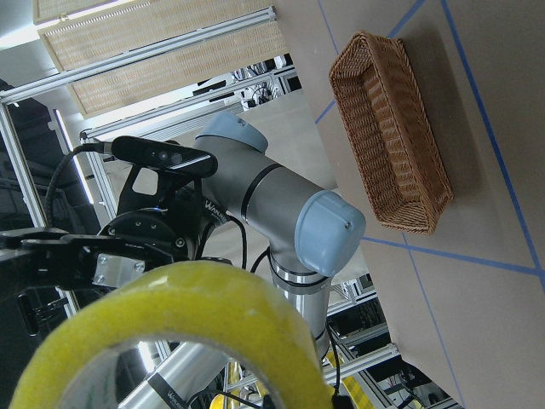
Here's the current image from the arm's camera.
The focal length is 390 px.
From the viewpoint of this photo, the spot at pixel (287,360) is 11.0 centimeters away.
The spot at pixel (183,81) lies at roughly 171.5 centimeters from the camera.
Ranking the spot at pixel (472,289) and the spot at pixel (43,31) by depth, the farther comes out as the spot at pixel (43,31).
